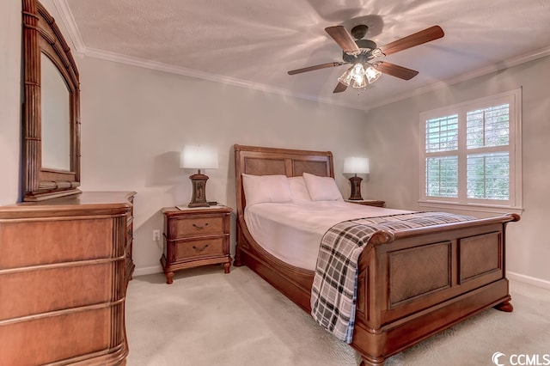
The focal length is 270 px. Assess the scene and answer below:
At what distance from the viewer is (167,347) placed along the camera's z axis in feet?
5.91

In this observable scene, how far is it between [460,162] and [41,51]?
14.5 ft

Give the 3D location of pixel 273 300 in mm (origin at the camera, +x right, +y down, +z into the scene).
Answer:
(-12, 1101, 2500)

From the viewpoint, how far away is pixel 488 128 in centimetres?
329

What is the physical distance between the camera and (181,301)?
247 cm

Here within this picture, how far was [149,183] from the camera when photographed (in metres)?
3.23

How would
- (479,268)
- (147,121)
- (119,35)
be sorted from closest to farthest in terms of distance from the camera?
1. (479,268)
2. (119,35)
3. (147,121)

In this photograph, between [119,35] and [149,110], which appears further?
[149,110]

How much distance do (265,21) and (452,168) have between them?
3105 mm

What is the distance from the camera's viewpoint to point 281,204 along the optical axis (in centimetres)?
323

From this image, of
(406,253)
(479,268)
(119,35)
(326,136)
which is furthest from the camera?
(326,136)

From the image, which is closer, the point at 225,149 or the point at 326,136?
the point at 225,149

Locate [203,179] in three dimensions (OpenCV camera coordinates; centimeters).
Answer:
(-88, -4, 326)

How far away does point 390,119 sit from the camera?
4523mm

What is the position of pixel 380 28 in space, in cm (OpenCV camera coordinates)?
(97, -142, 245)

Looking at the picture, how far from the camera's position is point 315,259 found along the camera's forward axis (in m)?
1.98

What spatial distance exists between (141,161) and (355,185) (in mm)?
3221

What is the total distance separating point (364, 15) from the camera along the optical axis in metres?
2.26

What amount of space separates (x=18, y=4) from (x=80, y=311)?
5.51 feet

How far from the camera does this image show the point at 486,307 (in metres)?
2.14

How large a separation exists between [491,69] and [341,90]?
1.89m

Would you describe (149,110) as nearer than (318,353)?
No

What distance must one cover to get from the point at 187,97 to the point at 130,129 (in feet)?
2.66
